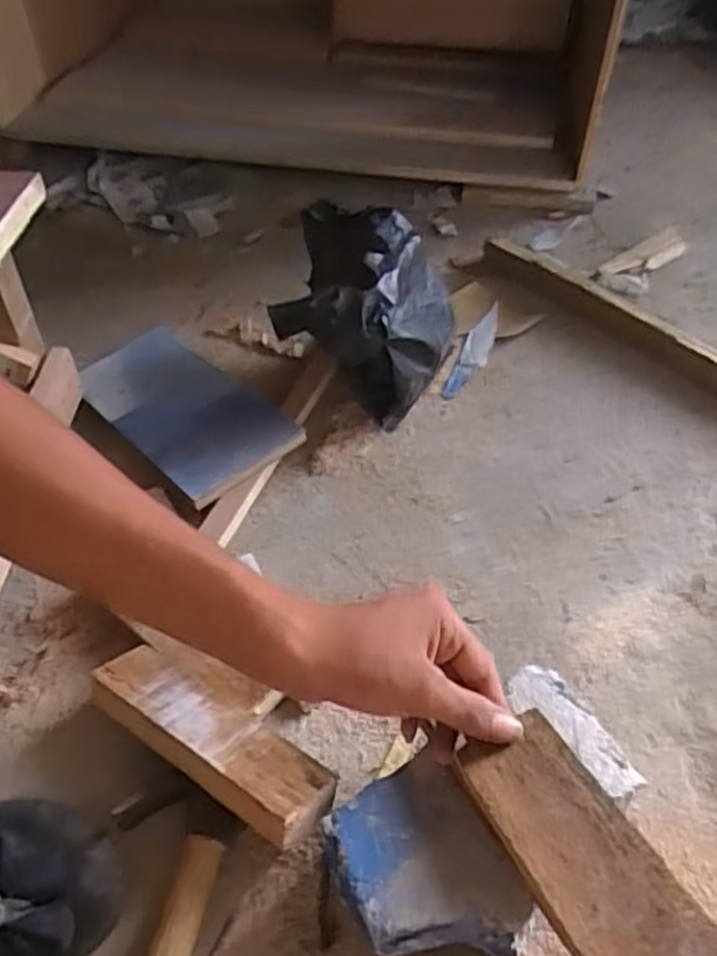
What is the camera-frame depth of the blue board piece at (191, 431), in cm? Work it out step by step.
Opposite edges: (121, 347), (253, 474)
Physical size parallel to the image plane ≈ 20.0 cm
Size in the image = √((253 − 121)² + (474 − 347)²) = 183 px
Focal length ≈ 730 px
Distance from the camera = focal length × physical size / size in the image = 730 × 20.0 / 183 = 79.8 cm
